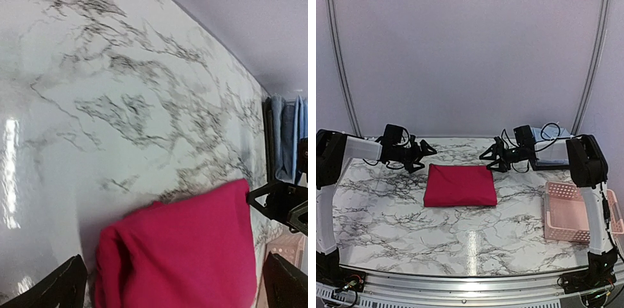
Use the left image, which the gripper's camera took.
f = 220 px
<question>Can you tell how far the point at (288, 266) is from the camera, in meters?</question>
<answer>0.069 meters</answer>
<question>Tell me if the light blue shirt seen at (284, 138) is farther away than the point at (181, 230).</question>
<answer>yep</answer>
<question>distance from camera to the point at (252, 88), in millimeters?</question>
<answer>424 millimeters</answer>
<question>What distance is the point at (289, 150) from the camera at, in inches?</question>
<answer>17.3 inches</answer>
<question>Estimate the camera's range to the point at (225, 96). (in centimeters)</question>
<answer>30.5 centimeters</answer>
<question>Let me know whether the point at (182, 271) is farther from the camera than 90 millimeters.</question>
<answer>yep</answer>
